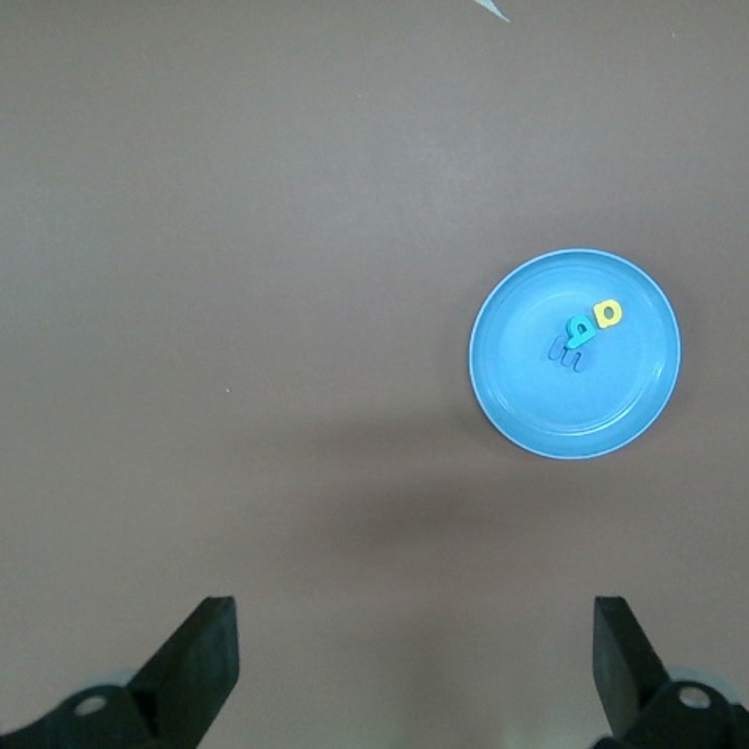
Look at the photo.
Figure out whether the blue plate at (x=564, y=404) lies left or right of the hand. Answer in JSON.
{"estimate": "right"}
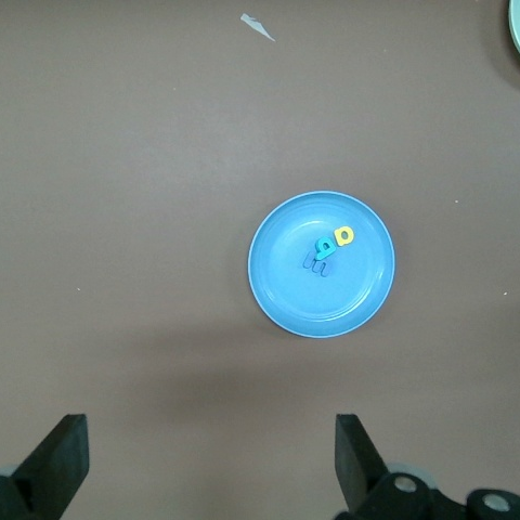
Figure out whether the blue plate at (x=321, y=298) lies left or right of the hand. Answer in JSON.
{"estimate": "right"}
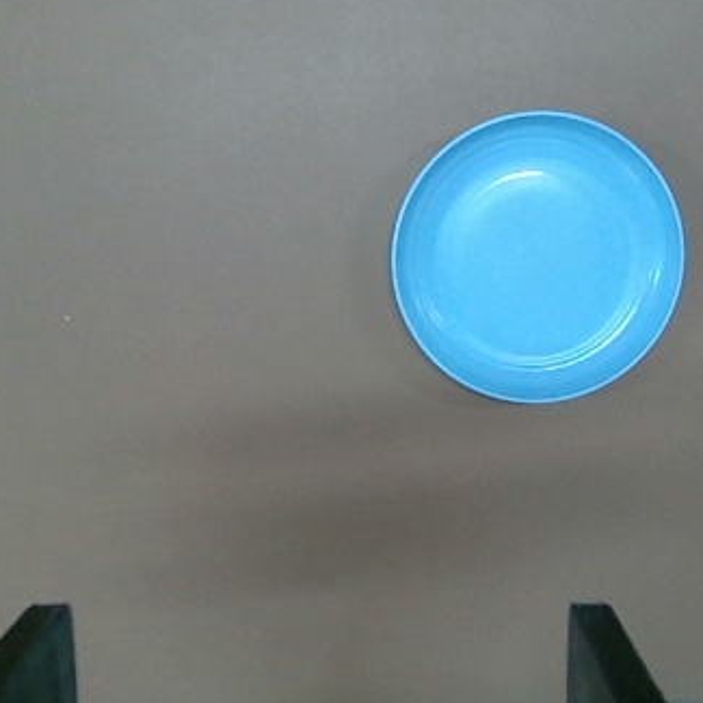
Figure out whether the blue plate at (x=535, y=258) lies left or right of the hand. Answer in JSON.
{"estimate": "right"}
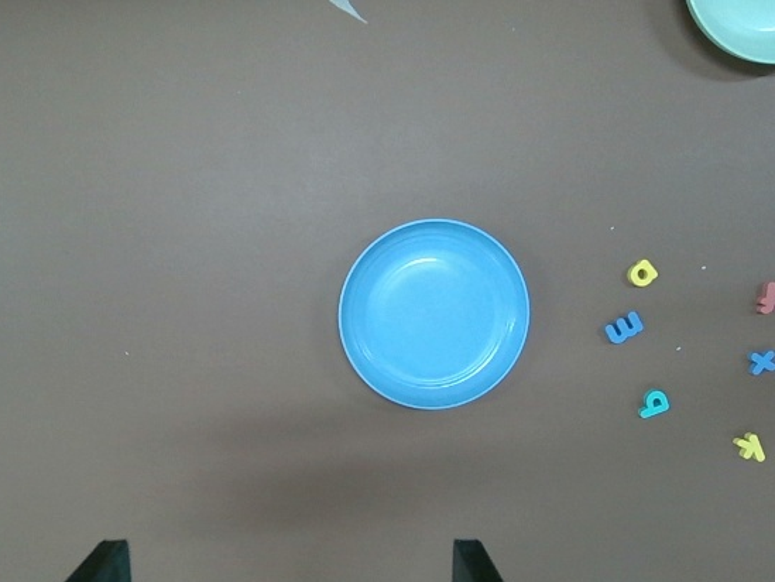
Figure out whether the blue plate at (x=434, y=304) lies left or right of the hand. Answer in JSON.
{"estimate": "right"}
